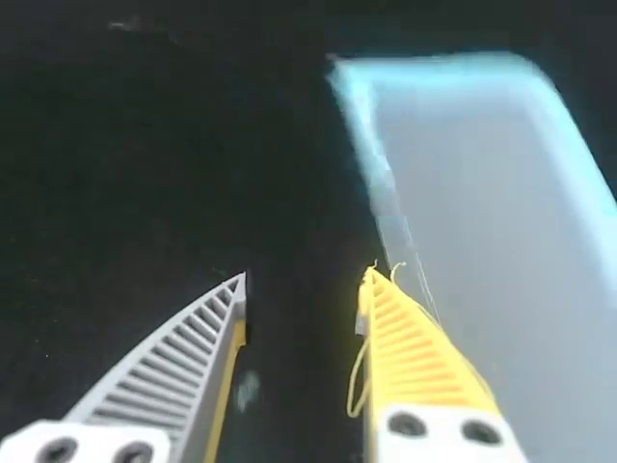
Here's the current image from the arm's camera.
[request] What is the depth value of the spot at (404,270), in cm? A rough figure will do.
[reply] about 22 cm
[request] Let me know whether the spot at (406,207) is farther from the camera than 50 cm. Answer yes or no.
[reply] no
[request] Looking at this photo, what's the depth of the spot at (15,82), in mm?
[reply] about 238 mm
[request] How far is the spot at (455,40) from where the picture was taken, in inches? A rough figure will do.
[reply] about 11 in
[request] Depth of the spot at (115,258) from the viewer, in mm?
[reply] about 203 mm
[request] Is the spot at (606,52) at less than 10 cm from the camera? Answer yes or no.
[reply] no
